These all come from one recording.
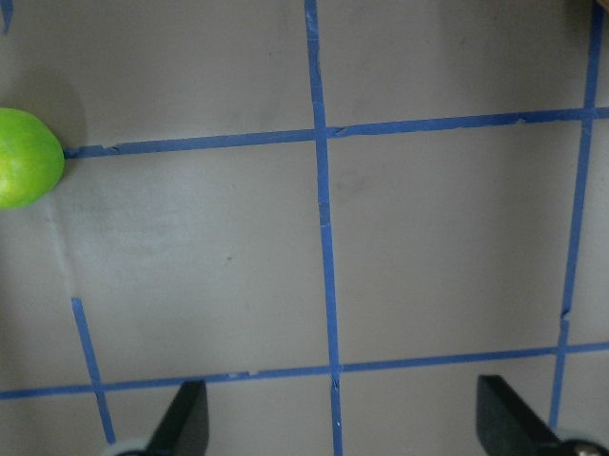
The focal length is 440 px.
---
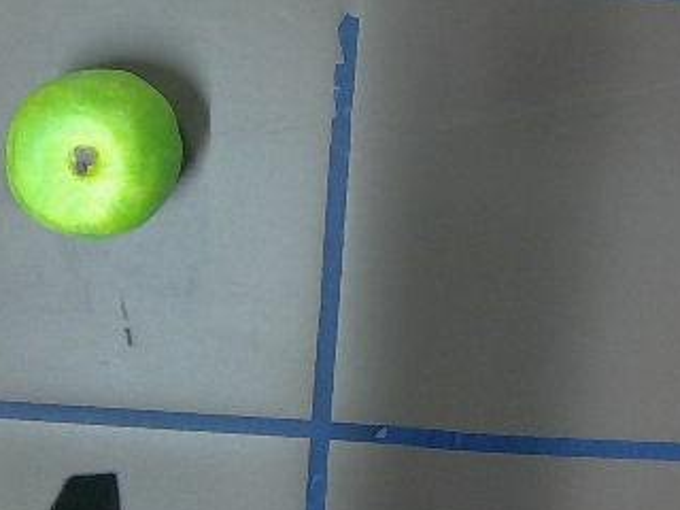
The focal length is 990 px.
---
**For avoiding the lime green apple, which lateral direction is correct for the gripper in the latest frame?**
right

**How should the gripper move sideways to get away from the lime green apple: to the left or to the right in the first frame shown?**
right

